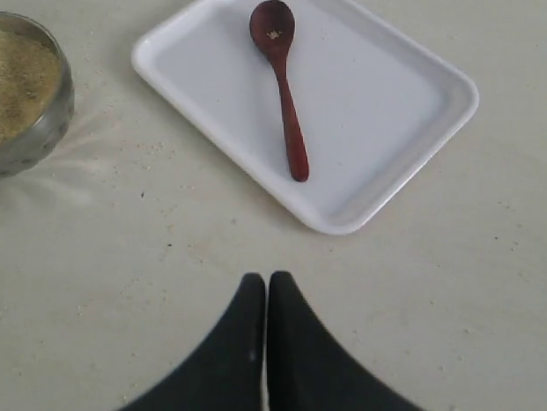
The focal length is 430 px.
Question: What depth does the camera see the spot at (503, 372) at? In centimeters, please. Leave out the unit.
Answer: 28.8

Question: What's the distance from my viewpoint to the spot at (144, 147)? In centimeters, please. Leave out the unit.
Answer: 35.9

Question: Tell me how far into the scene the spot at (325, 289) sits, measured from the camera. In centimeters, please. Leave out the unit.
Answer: 31.1

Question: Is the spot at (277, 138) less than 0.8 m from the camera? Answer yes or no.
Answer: yes

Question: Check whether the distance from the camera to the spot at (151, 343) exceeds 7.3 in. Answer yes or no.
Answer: yes

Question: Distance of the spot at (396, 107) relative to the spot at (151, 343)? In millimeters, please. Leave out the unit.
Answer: 267

